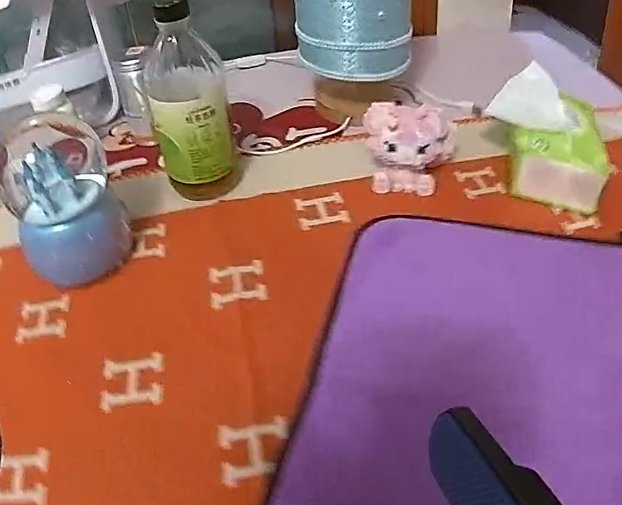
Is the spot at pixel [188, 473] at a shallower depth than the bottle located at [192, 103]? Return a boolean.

true

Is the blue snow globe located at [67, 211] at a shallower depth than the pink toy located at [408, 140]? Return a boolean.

true

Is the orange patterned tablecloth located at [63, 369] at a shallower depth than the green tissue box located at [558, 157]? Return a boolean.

true

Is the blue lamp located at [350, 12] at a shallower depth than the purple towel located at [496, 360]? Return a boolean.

false

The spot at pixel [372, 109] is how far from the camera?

46.8cm

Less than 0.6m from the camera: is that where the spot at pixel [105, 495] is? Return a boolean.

true

